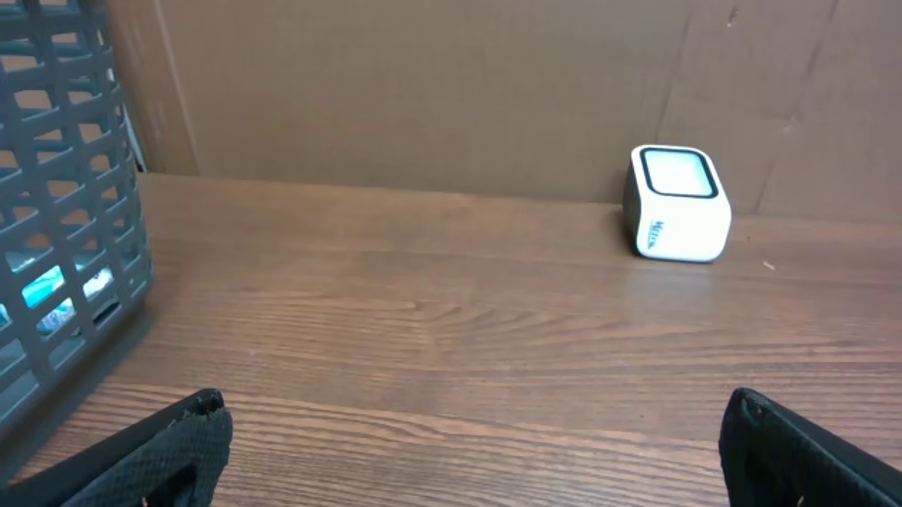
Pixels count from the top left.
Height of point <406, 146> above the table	5.6 cm
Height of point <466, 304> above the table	0.0 cm
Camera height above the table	24.6 cm
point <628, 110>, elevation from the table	12.1 cm
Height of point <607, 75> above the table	16.0 cm
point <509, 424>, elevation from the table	0.0 cm
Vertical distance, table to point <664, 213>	5.6 cm
